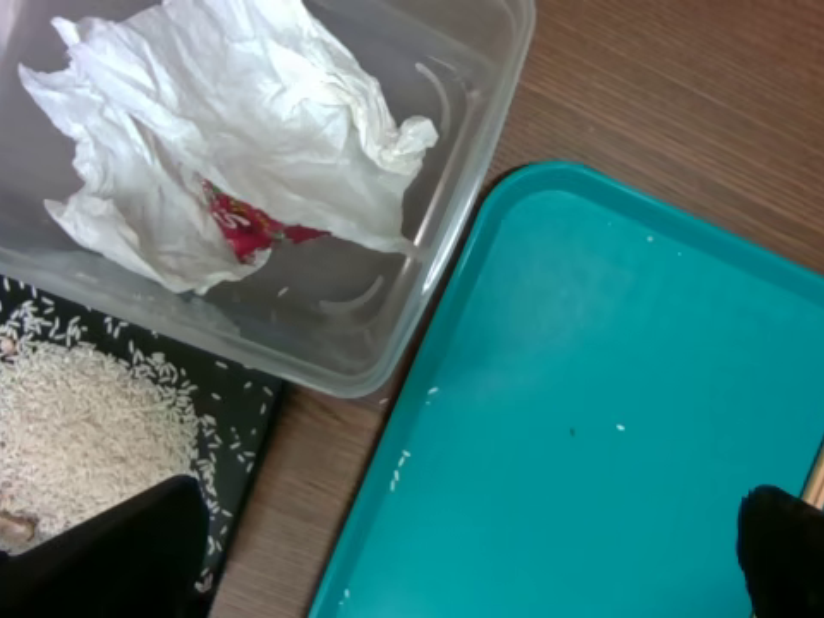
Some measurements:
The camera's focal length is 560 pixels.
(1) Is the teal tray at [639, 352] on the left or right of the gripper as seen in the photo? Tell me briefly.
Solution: Should be right.
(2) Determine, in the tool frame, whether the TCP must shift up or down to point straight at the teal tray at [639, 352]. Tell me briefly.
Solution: The gripper should go down.
